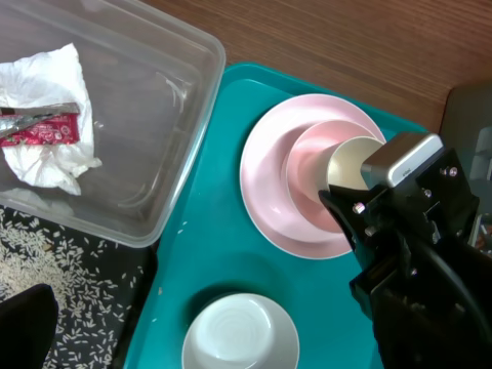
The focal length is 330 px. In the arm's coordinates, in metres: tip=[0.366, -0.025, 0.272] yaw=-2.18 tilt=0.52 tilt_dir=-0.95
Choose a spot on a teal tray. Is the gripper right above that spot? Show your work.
Teal tray: pixel (219, 259)
Spot straight below the gripper: (169, 223)
Gap right in the picture ≈ 0.056 m
Gap up in the picture ≈ -0.042 m
Picture right, in the arm's axes = (cos(yaw), sin(yaw)) = (cos(-2.18), sin(-2.18)) = (-0.572, -0.820)
Picture up, in the arm's axes = (-sin(yaw), cos(yaw)) = (0.820, -0.572)
Move = gap right × picture right + gap up × picture up = 0.056 × (-0.572, -0.820) + (-0.042) × (0.820, -0.572) = (-0.066, -0.022) m
Target = tip + move = (0.366, -0.025) + (-0.066, -0.022) = (0.300, -0.047) m
Distance to move = √((-0.066)² + (-0.022)²) = 0.070 m
Lined up (within 0.02 m)? 0.070 ≥ 0.02, so no
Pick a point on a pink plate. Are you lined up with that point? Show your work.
Pink plate: pixel (290, 232)
Spot straight below the gripper: (169, 223)
Gap right in the picture ≈ 0.136 m
Gap up in the picture ≈ -0.010 m
Picture right, in the arm's axes = (cos(yaw), sin(yaw)) = (cos(-2.18), sin(-2.18)) = (-0.572, -0.820)
Picture up, in the arm's axes = (-sin(yaw), cos(yaw)) = (0.820, -0.572)
Move = gap right × picture right + gap up × picture up = 0.136 × (-0.572, -0.820) + (-0.010) × (0.820, -0.572) = (-0.086, -0.106) m
Target = tip + move = (0.366, -0.025) + (-0.086, -0.106) = (0.280, -0.131) m
Distance to move = √((-0.086)² + (-0.106)²) = 0.136 m
Lined up (within 0.02 m)? 0.136 ≥ 0.02, so no
